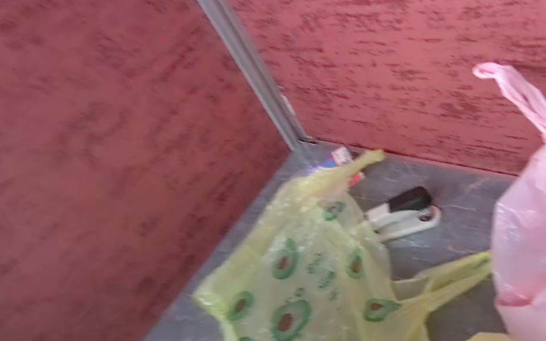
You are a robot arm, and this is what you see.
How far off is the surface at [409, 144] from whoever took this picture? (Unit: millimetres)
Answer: 691 mm
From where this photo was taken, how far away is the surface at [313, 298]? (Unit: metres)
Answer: 0.591 m
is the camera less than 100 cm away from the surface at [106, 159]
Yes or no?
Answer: yes
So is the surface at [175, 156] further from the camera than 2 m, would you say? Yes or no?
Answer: no
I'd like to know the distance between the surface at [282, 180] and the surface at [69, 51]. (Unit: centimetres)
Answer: 40.1 cm
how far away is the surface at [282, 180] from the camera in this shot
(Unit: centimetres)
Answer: 83.9 cm
